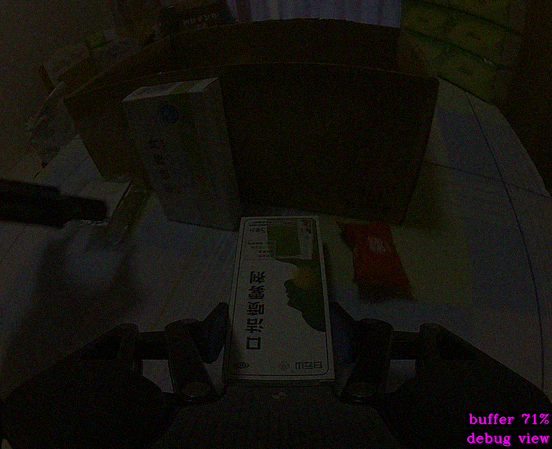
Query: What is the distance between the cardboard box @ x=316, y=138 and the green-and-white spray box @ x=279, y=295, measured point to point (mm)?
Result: 107 mm
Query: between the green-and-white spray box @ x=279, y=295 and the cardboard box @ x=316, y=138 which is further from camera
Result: the cardboard box
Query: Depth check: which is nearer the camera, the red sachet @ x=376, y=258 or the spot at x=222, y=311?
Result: the spot at x=222, y=311
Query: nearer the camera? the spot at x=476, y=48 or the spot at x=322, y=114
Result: the spot at x=322, y=114
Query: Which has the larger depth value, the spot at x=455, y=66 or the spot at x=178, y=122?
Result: the spot at x=455, y=66
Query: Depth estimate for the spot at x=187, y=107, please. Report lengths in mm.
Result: 159 mm
